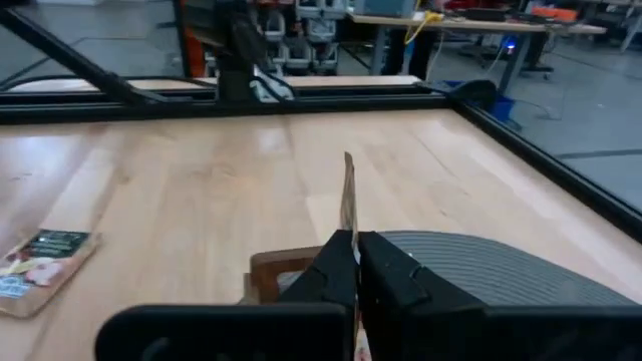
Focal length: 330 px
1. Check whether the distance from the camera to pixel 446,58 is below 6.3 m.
Yep
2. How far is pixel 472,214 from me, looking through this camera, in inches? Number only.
13.0
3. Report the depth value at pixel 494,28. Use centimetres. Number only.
215.4
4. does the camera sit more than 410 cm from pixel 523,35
Nope
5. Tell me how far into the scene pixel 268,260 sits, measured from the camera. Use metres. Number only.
0.181
